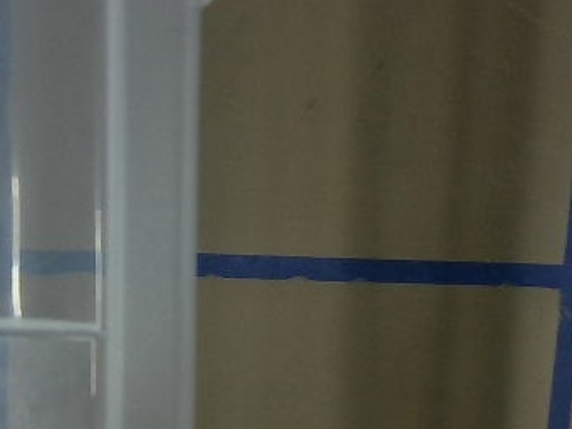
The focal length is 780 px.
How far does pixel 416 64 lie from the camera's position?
316 mm

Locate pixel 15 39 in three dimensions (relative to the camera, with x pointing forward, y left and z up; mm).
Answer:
(306, 105, 68)

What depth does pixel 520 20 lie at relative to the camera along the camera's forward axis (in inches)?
12.45

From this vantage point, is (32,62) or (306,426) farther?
(306,426)

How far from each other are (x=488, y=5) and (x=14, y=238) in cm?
21.1

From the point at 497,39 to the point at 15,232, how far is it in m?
0.208

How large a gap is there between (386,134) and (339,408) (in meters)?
0.116

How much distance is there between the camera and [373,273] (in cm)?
32.3

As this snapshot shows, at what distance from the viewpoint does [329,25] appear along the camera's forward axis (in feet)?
1.025

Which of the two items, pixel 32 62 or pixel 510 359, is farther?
pixel 510 359

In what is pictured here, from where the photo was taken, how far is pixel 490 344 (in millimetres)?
329

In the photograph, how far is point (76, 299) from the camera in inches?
12.49

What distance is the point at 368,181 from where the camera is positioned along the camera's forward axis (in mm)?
319

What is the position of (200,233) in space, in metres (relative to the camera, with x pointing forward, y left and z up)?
(0.318, 0.035, -0.008)

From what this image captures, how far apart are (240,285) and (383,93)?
9.7 centimetres

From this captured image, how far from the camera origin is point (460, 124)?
1.047ft

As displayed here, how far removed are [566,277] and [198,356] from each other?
0.516 ft

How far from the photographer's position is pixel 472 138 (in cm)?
32.0

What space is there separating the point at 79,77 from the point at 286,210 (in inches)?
3.81

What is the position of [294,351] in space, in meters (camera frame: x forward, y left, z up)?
(0.324, -0.003, -0.057)
